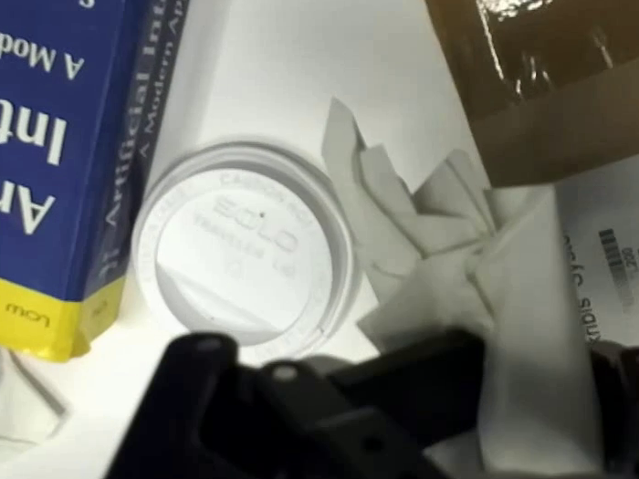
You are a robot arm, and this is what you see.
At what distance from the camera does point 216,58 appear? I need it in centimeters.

25.1

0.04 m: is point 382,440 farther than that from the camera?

yes

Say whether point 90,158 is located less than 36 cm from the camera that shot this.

yes

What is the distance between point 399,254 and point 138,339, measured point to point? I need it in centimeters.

16.8

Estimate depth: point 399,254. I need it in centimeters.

14.6

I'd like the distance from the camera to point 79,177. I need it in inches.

8.8

